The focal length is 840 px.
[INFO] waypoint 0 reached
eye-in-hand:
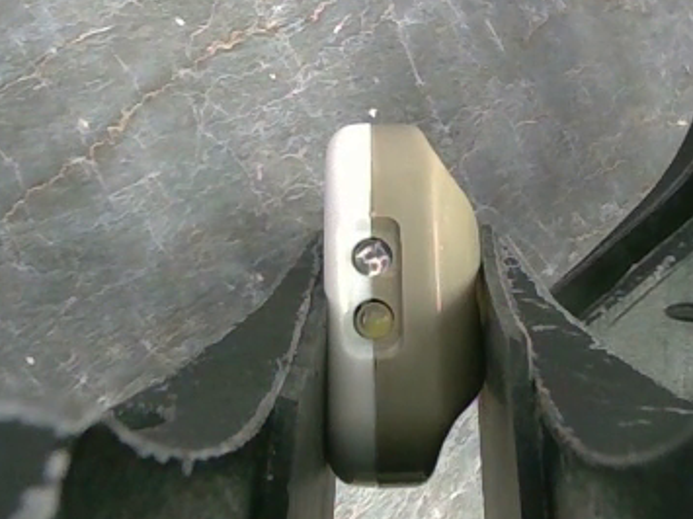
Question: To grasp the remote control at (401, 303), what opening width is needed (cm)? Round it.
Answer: 2 cm

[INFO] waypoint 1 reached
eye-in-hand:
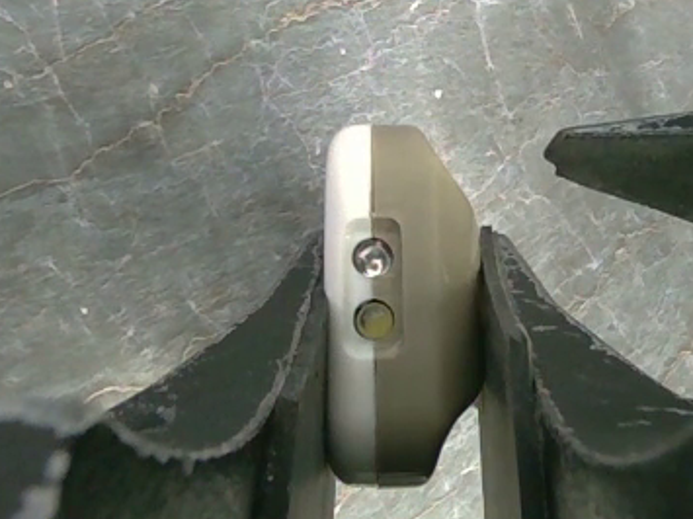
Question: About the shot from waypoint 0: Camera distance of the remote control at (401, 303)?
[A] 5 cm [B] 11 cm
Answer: B

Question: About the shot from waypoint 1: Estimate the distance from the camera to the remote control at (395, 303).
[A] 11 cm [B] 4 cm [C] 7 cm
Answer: A

